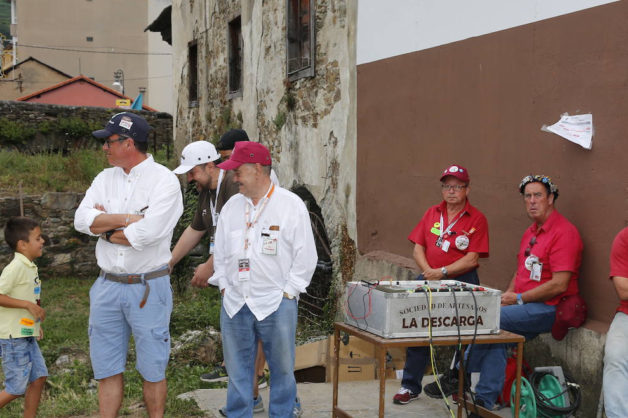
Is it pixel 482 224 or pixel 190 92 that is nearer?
pixel 482 224

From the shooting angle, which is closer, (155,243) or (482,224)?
(155,243)

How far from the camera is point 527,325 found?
4831 mm

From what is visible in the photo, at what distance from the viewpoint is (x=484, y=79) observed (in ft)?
19.7

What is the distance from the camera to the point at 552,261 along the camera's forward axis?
4.81 meters

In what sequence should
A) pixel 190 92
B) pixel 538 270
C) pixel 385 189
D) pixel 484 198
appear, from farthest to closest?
1. pixel 190 92
2. pixel 385 189
3. pixel 484 198
4. pixel 538 270

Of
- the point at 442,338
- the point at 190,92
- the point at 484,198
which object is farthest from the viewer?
the point at 190,92

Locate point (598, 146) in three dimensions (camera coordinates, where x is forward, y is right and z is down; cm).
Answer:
(478, 181, -40)

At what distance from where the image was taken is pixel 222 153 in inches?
226

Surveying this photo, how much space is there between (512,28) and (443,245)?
1692mm

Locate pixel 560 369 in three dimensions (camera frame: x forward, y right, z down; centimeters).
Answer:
(460, 151, 98)

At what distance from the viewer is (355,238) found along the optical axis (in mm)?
8337

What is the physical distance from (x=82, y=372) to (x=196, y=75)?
9.38m

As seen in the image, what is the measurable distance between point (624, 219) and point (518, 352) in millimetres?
1168

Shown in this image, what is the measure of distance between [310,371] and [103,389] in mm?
2534

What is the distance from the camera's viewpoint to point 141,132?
14.8ft

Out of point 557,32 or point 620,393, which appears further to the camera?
point 557,32

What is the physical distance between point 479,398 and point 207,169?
2.44 meters

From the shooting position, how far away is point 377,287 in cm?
421

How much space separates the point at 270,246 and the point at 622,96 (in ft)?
7.60

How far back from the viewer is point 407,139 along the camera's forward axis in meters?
7.26

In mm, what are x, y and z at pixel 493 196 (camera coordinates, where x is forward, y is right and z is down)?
(5917, 1402, -95)

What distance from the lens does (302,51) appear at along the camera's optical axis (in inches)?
390
